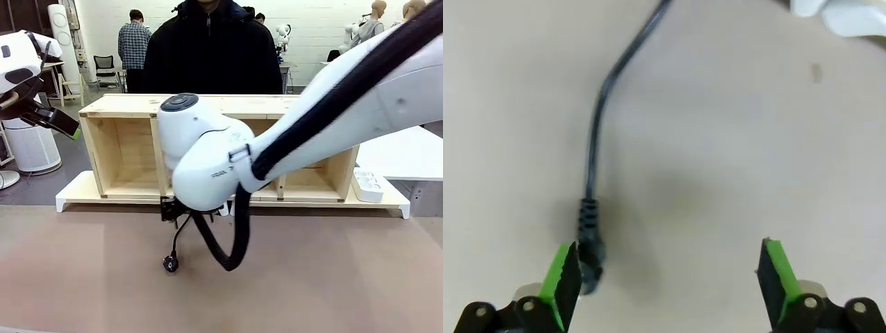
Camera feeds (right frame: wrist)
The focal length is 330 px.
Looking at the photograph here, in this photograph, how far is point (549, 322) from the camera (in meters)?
0.085

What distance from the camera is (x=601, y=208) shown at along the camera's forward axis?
25.0 centimetres

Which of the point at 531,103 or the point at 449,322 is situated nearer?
the point at 531,103

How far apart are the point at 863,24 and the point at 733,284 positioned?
23.9 cm

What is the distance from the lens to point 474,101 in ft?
0.765

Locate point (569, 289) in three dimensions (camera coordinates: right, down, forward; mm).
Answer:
(-36, 47, 117)

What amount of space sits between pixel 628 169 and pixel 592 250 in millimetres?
66

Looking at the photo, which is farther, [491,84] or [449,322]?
[449,322]

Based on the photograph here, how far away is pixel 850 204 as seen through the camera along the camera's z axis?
0.853ft

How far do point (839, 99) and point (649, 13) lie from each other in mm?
170

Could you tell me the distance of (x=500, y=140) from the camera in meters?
0.239

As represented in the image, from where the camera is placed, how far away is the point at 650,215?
25.3cm

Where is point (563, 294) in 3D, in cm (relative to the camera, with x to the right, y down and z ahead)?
(-3.7, 4.7, 11.0)

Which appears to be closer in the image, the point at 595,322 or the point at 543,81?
the point at 543,81

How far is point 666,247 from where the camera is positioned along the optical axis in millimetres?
257

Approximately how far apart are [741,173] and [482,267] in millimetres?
237

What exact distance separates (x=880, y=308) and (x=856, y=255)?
0.089m

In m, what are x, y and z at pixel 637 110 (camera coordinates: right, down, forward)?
(-0.020, -0.041, 0.241)

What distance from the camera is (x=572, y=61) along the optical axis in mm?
233

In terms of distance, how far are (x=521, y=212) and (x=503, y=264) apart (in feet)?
0.175

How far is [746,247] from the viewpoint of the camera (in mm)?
260
